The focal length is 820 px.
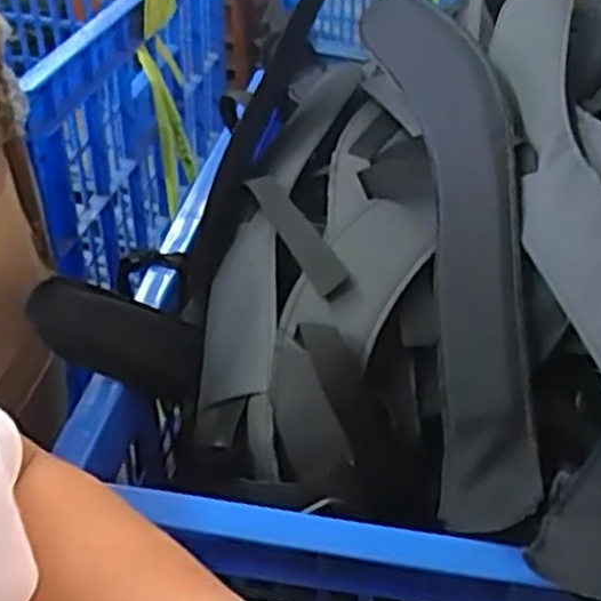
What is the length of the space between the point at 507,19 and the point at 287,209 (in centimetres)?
25.2

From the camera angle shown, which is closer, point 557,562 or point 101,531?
point 101,531

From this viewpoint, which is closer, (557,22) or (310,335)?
(310,335)

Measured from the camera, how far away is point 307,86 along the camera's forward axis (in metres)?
0.86

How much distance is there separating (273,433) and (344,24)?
86.9 cm

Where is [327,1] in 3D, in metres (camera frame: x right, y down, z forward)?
(0.043, -0.467, 1.252)

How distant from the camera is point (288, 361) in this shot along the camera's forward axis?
1.893 feet

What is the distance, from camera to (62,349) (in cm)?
56.8

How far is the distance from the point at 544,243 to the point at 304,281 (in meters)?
0.17

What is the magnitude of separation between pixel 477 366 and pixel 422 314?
5.5 centimetres

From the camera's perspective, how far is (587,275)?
0.51 meters

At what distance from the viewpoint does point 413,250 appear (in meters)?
0.59

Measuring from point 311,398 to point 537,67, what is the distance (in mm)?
307

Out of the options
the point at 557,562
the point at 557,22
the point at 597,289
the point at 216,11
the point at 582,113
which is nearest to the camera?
the point at 557,562

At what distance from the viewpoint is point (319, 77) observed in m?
0.85

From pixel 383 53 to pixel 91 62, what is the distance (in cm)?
36.5

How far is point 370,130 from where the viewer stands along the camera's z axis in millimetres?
698

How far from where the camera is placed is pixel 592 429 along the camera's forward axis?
1.780 feet

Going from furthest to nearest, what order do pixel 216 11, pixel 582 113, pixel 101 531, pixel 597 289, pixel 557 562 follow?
pixel 216 11 → pixel 582 113 → pixel 597 289 → pixel 557 562 → pixel 101 531

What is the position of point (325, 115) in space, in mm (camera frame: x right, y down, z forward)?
(26, -182, 796)

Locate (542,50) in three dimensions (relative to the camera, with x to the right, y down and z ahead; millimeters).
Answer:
(193, -199, 620)

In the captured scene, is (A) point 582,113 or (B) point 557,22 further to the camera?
(B) point 557,22

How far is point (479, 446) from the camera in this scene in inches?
20.55
